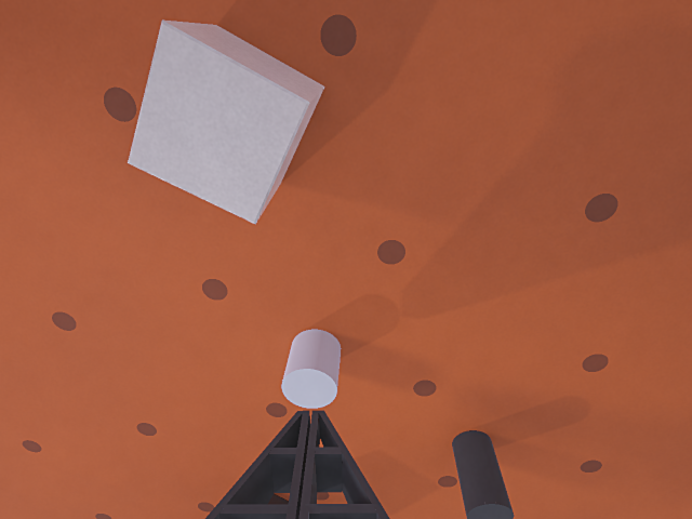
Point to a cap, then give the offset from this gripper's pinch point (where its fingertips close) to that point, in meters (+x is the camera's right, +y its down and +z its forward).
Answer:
(313, 370), offset (0.000, -0.014, 0.003)

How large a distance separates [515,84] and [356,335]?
0.084 metres

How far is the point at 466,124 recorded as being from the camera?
9.5 cm

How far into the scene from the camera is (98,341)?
137mm

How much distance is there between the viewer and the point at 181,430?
6.24 inches

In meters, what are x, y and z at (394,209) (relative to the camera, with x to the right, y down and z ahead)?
(0.013, -0.014, 0.107)

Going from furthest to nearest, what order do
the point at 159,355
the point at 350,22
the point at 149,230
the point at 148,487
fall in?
the point at 148,487 > the point at 159,355 > the point at 149,230 > the point at 350,22

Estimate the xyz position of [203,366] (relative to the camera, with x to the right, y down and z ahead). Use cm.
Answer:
(-5.1, 3.8, 14.0)

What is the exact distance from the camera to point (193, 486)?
0.177 meters

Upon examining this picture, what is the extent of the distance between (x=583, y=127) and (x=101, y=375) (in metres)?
0.173

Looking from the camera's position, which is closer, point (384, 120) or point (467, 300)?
point (384, 120)

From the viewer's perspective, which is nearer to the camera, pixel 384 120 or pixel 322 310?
pixel 384 120

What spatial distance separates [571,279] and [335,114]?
3.23 inches

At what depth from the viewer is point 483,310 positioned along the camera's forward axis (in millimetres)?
122

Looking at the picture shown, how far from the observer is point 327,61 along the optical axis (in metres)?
0.090

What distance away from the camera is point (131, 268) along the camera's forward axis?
4.77 inches

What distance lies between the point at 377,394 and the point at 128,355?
0.090 m

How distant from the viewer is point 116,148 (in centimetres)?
10.3

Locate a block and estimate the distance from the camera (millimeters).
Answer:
(221, 117), 71 millimeters
